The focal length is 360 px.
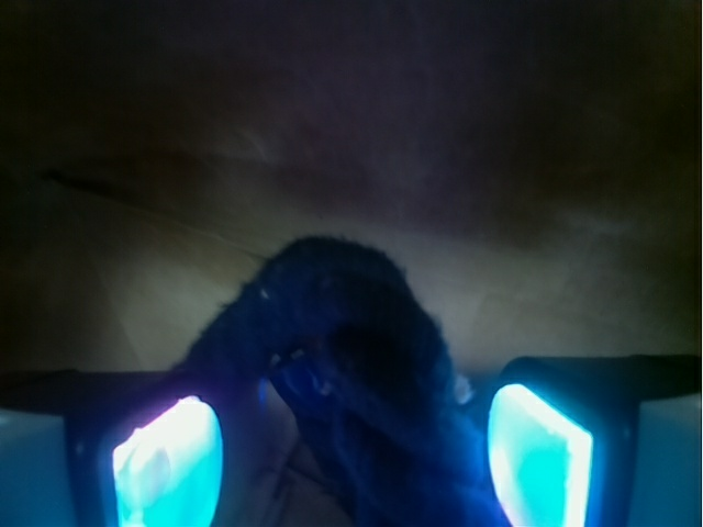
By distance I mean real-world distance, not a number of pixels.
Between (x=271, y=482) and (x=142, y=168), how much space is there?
0.087m

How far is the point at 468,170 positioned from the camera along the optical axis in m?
0.085

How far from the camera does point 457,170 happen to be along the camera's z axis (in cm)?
8.6

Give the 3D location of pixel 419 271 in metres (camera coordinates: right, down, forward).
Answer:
(0.021, 0.001, 0.090)

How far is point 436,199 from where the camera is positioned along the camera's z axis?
8.8 centimetres

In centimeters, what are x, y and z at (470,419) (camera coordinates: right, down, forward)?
(3.2, 3.5, 8.2)

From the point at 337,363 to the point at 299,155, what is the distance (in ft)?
0.168

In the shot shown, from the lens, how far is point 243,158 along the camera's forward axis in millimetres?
91

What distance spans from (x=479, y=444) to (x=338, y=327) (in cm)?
4.2

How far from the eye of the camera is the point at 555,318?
0.280ft

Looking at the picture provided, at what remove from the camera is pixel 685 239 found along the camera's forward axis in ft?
0.271

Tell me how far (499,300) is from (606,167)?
4.1cm

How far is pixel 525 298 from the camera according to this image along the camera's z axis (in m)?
0.086

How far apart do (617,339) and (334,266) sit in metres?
0.072

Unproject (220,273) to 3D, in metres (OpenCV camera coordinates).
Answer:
(-0.029, 0.001, 0.093)

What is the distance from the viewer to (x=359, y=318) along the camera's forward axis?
8.3 cm

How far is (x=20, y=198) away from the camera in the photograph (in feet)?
0.319

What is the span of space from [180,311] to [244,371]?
25mm
